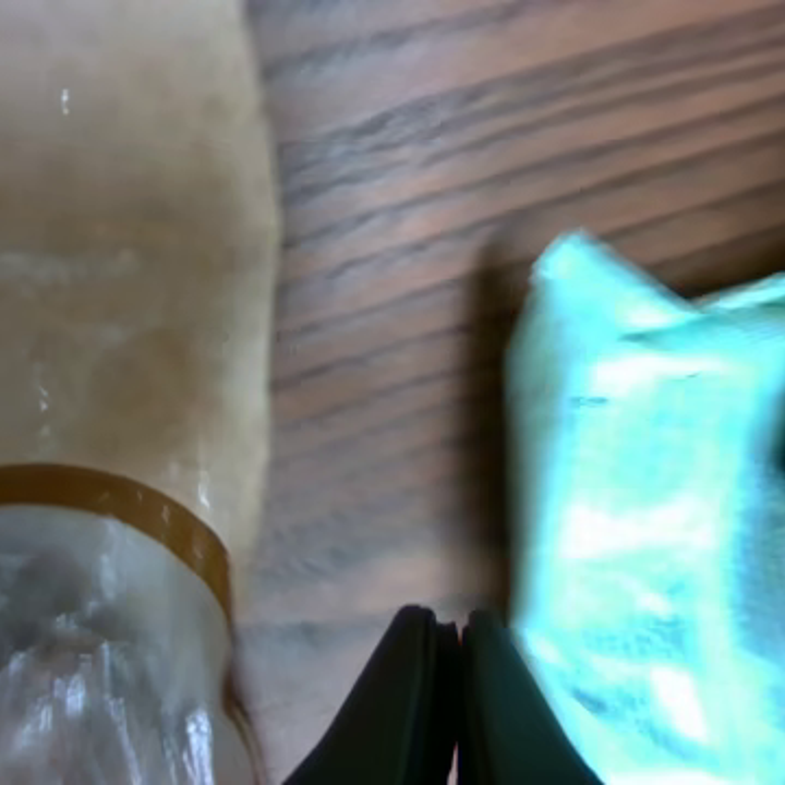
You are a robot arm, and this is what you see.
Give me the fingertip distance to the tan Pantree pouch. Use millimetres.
67 mm
